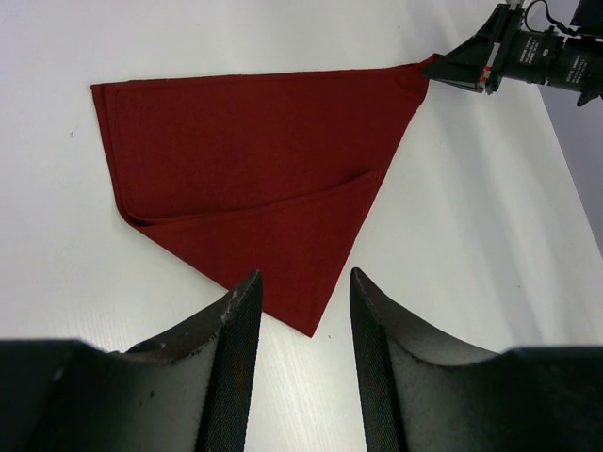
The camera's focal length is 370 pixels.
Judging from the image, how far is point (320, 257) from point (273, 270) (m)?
0.062 m
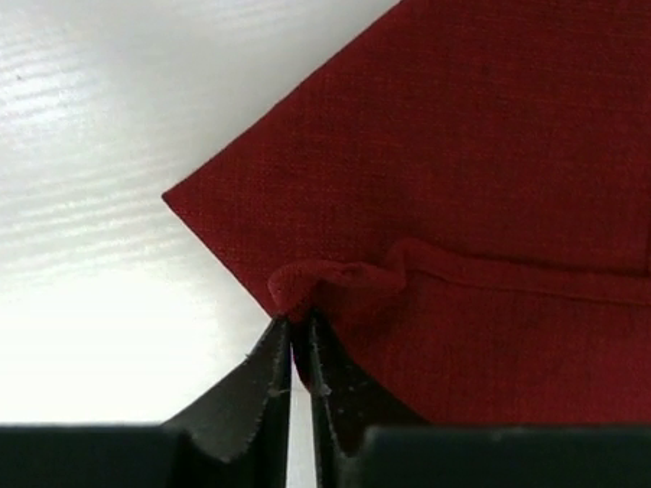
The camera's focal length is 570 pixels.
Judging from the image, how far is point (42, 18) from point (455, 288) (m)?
0.153 m
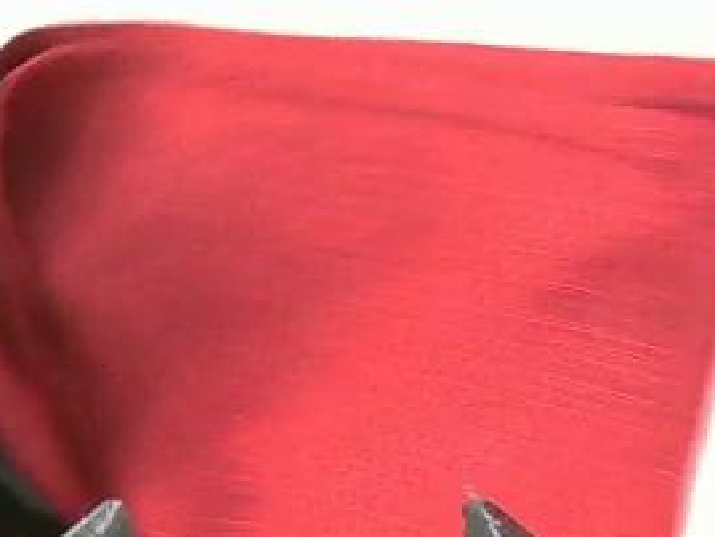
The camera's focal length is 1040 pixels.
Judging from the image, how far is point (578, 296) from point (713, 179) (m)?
0.036 m
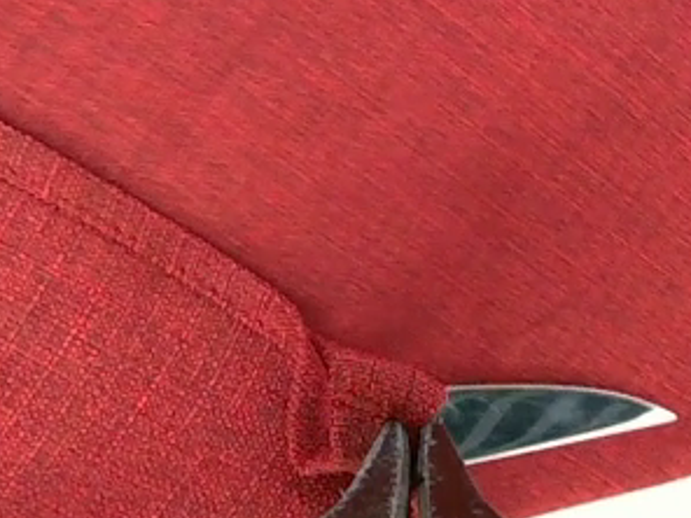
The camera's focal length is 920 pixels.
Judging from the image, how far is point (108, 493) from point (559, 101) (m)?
0.118 m
